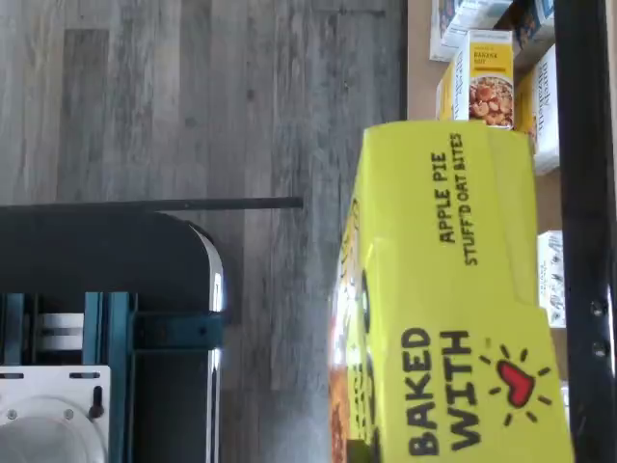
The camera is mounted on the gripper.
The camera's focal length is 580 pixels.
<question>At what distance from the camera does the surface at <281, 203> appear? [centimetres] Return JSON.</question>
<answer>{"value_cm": 101.6}</answer>
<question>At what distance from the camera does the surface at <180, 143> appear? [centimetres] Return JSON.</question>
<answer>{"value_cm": 103.0}</answer>
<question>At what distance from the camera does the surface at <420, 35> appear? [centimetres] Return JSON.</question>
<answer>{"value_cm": 98.0}</answer>
